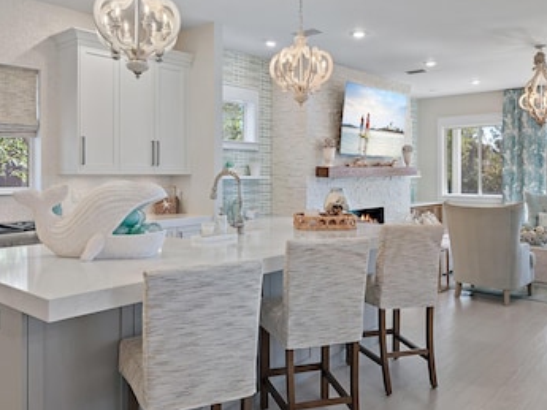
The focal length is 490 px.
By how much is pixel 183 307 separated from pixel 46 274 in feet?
2.06

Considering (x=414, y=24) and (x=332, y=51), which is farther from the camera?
(x=332, y=51)

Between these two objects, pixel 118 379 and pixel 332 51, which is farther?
pixel 332 51

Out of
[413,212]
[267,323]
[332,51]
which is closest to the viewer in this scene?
[267,323]

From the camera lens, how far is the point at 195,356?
1.85 m

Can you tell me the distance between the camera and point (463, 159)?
9.73m

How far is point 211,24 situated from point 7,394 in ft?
12.5

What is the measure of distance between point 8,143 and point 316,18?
299 centimetres

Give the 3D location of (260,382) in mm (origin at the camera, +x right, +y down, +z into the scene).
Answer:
(-66, 987, 2845)

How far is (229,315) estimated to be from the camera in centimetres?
188

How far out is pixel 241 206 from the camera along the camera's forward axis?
123 inches

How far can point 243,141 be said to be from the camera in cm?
598

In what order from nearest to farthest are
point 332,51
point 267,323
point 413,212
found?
point 267,323, point 332,51, point 413,212

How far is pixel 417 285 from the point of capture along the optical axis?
2952mm

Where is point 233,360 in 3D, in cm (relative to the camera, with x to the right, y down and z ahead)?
(-15, 59, 193)

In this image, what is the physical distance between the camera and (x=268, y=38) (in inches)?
210

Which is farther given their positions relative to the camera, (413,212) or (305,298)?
(413,212)

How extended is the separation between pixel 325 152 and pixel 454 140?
4.57m

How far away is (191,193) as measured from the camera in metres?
5.15

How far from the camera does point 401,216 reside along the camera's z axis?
27.2 feet

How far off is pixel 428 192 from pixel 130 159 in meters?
7.11

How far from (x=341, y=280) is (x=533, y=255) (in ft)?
13.5

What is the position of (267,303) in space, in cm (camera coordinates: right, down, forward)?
(-3, 53, 274)
